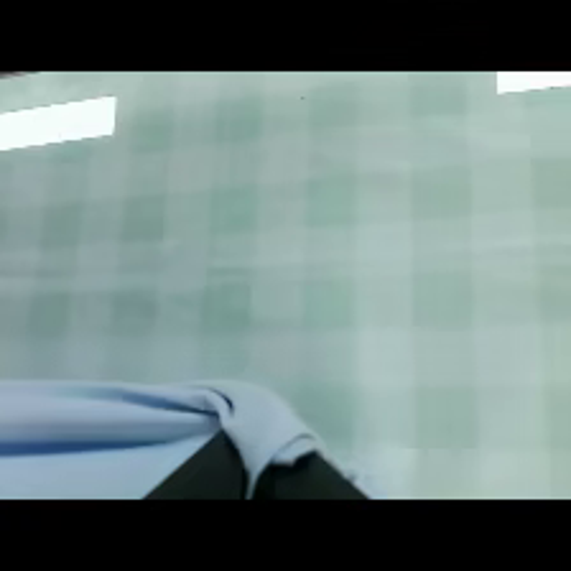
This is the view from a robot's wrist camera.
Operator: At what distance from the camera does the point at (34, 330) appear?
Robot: approximately 50.3 cm
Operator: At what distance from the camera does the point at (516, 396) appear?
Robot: approximately 38.8 cm
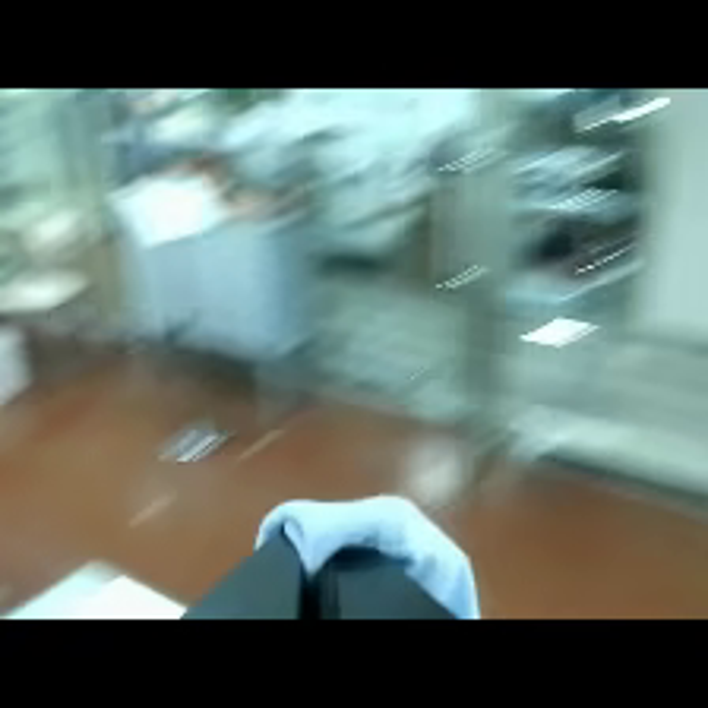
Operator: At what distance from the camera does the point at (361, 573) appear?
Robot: approximately 15.1 cm
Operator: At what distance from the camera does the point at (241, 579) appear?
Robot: approximately 14.8 cm
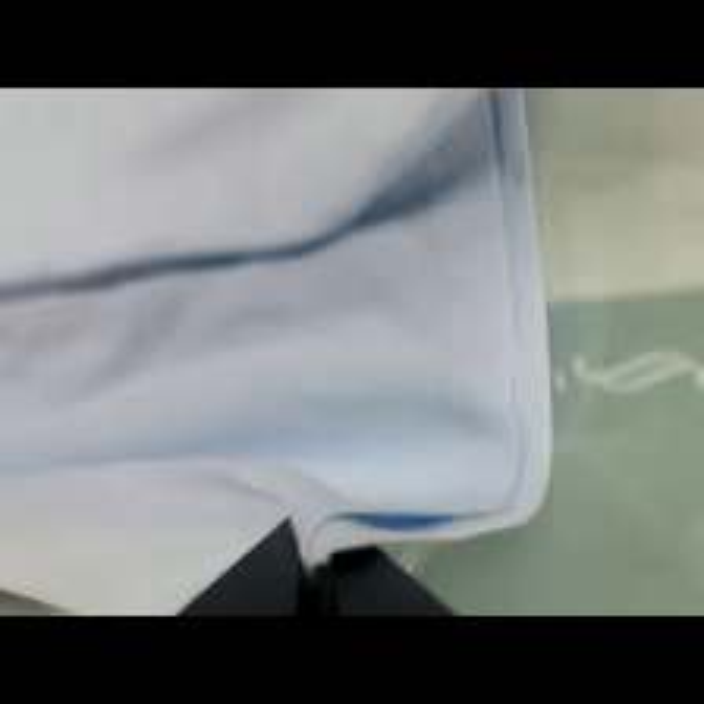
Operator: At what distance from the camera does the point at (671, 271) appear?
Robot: approximately 18.7 cm
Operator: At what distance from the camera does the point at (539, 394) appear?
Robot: approximately 21.8 cm
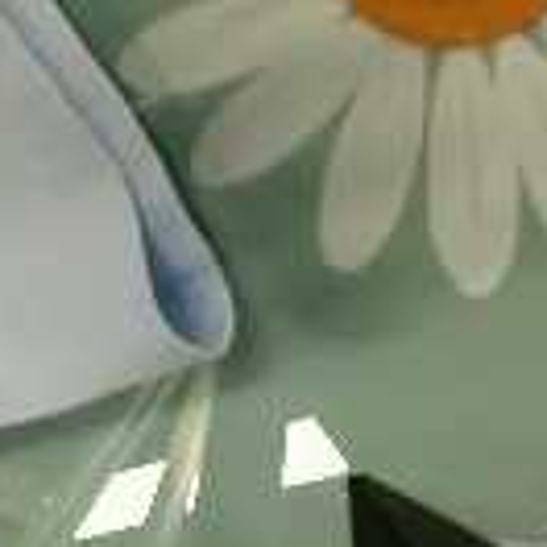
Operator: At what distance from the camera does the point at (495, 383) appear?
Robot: approximately 19.6 cm
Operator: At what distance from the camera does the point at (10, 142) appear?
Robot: approximately 19.5 cm
